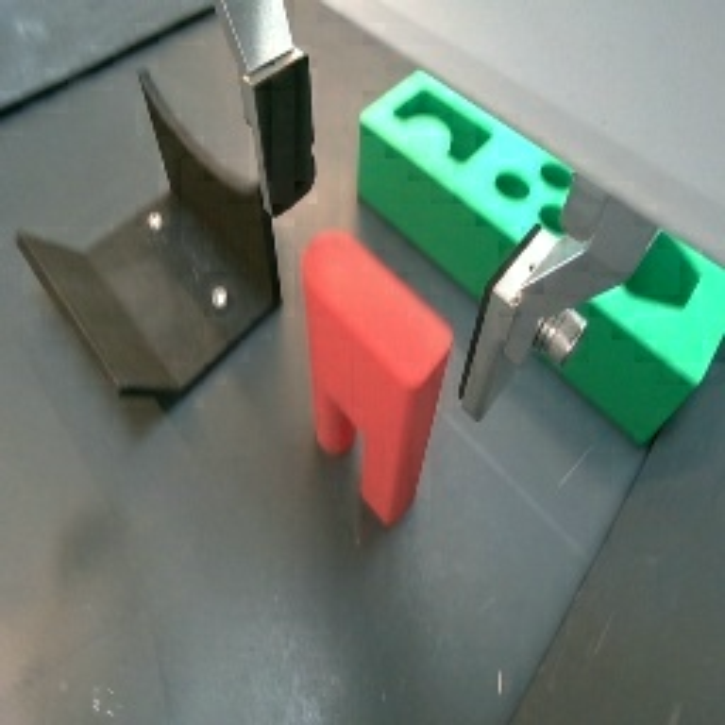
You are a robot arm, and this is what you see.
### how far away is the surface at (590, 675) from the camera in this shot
17.7 cm

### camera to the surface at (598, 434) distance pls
25.2 cm

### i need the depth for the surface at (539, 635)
20.5 cm

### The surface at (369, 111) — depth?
30.1 cm

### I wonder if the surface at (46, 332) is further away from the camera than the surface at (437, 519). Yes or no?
Yes

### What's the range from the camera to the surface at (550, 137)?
7.4 cm

